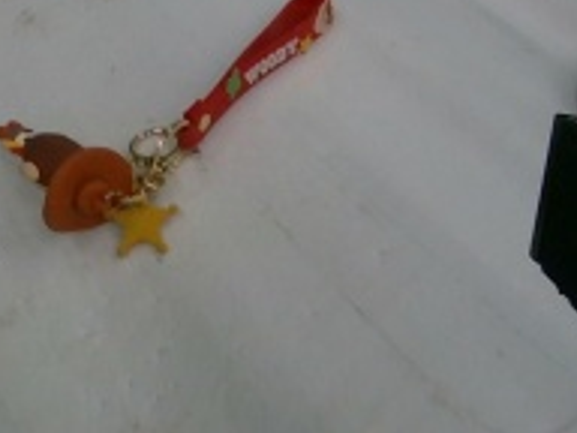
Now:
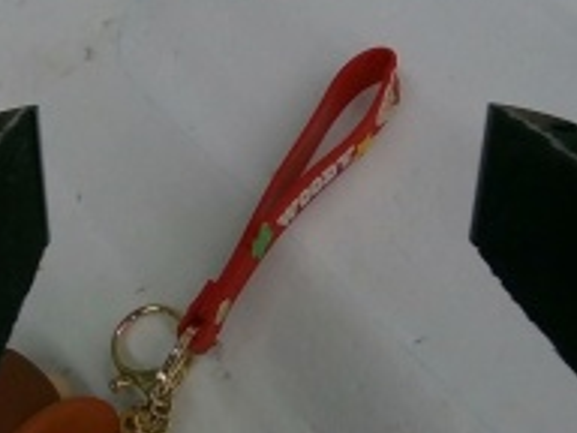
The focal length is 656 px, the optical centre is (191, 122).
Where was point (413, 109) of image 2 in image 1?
[342, 29]
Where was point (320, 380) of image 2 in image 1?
[264, 172]
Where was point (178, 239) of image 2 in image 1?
[179, 94]
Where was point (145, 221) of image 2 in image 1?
[157, 83]
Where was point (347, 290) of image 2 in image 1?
[287, 125]
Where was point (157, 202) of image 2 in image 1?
[166, 74]
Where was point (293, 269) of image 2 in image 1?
[253, 113]
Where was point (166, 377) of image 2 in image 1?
[165, 164]
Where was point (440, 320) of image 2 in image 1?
[345, 143]
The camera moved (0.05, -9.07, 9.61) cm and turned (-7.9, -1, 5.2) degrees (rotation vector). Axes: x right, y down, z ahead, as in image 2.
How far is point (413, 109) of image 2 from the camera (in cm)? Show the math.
Match in image 1: (342, 29)
Lens distortion: small
Corrected for the turn = (342, 29) rotated by (7.9, 1, -5.2) degrees = (345, -81)
Disparity in y = -81 - 109 = -190 px
Pixels from centre = -81 - 122 = -203 px
Depth = (focal length × move down - pixels from centre × move ahead) / disparity = (656 × (-9.07) - (-203) × 9.61) / (-190) = (-5949.92 - (-1950.83)) / (-190) = -3999.09 / (-190) = 21.0 cm
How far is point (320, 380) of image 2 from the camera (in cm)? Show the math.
Match in image 1: (264, 172)
Lens distortion: small
Corrected for the turn = (264, 172) rotated by (7.9, 1, -5.2) degrees = (276, 74)
Disparity in y = 74 - 380 = -306 px
Pixels from centre = 74 - 122 = -48 px
Depth = (focal length × move down - pixels from centre × move ahead) / disparity = (656 × (-9.07) - (-48) × 9.61) / (-306) = (-5949.92 - (-461.28)) / (-306) = -5488.64 / (-306) = 17.9 cm
